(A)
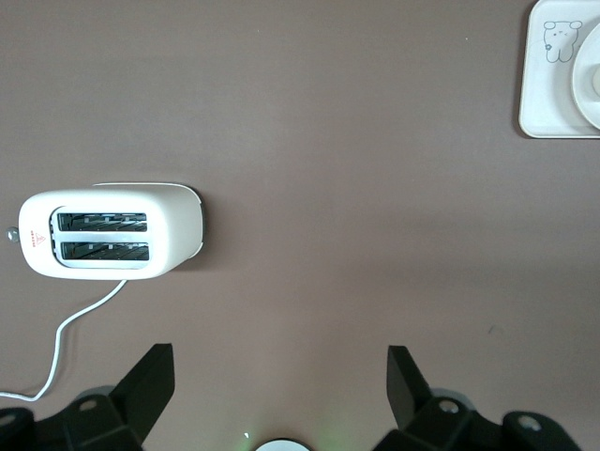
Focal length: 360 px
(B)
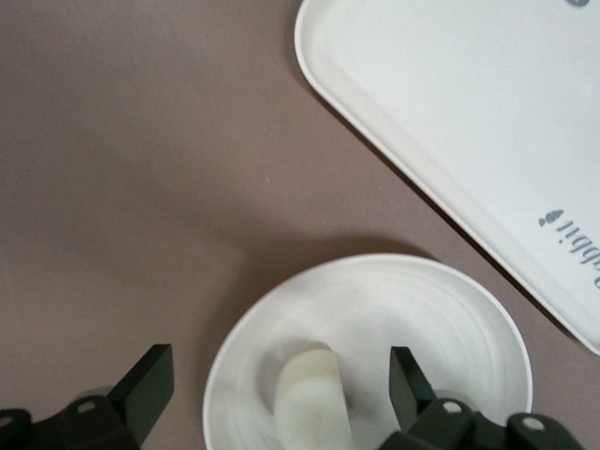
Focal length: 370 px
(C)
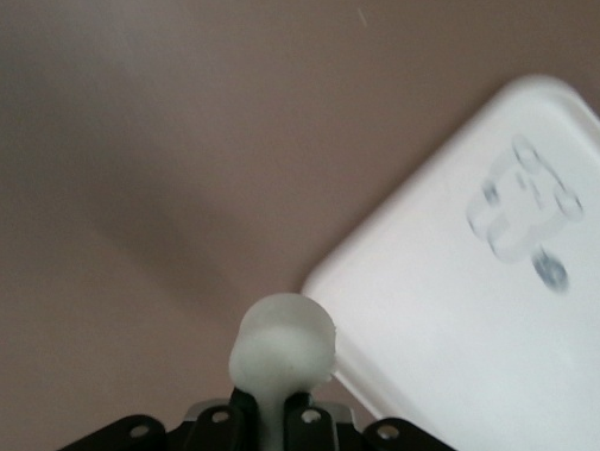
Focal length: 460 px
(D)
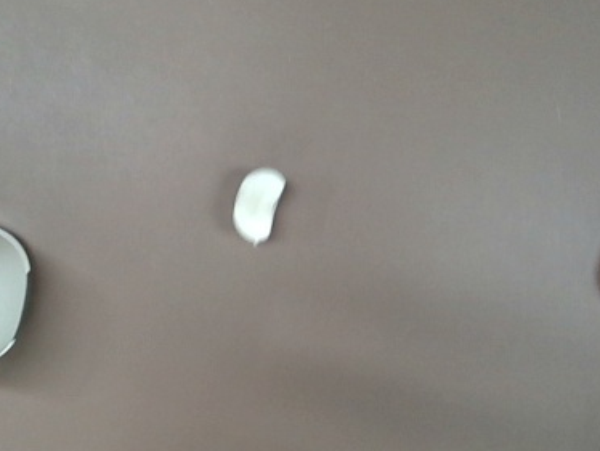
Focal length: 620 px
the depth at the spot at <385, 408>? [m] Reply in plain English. I'd estimate 0.628 m.
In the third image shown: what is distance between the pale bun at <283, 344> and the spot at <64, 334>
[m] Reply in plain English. Somewhere around 0.191 m.
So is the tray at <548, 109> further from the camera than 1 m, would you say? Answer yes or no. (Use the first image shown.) no
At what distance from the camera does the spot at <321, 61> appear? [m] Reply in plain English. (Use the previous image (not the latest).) Roughly 0.272 m.
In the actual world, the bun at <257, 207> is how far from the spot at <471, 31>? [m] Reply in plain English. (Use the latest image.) Roughly 0.257 m in a straight line.
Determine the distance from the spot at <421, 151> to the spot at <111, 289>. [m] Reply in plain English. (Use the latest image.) My estimate is 0.327 m.
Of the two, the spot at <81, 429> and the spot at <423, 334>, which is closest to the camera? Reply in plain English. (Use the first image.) Going with the spot at <81, 429>.
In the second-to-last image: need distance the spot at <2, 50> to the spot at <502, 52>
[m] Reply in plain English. roughly 0.293 m
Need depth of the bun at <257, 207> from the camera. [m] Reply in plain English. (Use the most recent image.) It's 0.587 m away.
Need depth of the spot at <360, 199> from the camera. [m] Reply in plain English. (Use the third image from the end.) Estimated at 0.216 m.
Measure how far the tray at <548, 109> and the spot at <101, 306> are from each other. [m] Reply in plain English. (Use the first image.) Estimated: 0.878 m.
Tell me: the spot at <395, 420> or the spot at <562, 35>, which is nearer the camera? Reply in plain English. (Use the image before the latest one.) The spot at <395, 420> is nearer.
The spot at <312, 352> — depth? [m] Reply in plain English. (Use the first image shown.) Estimated at 0.695 m.
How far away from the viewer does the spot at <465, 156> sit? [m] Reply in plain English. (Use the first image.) 0.625 m or so.
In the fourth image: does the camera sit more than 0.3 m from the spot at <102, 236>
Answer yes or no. yes
